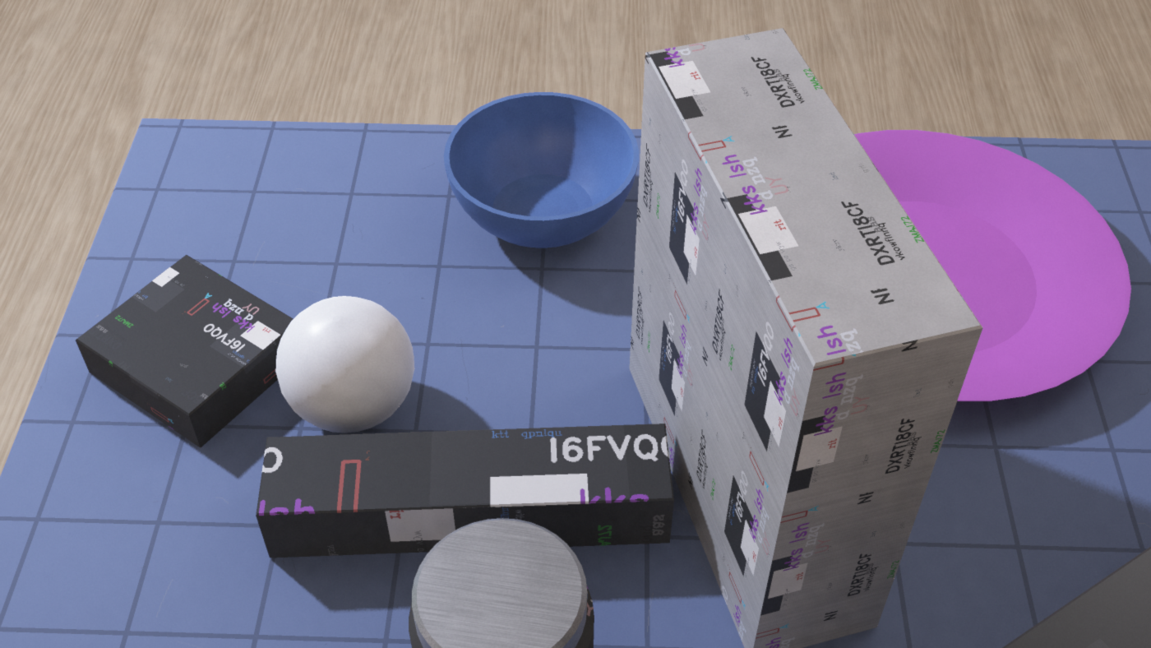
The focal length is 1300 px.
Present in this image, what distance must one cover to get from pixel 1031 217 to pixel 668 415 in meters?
0.269

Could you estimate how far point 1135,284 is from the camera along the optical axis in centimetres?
72.0

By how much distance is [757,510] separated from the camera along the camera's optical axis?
51.0 centimetres

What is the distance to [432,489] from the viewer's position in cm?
58.4

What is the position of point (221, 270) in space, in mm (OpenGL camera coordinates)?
(-197, 30, -726)

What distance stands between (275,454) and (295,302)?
135 mm

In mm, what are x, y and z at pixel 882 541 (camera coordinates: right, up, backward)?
(123, -87, -520)

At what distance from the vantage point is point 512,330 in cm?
69.7

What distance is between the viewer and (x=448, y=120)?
2.072 meters

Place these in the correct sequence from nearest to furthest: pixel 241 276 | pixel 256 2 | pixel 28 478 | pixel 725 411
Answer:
pixel 725 411 → pixel 28 478 → pixel 241 276 → pixel 256 2

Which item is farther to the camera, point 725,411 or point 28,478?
point 28,478

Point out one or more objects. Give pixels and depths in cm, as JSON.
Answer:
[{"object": "bowl", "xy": [541, 167], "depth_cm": 77.3}, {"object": "ball", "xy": [344, 364], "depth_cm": 60.4}]

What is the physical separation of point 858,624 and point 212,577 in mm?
292

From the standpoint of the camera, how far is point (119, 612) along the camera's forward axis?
22.99 inches

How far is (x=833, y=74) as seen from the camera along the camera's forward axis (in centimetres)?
215.2

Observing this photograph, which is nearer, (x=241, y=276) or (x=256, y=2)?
(x=241, y=276)

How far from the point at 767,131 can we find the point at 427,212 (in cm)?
30.7

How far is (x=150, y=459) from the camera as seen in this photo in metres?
0.640
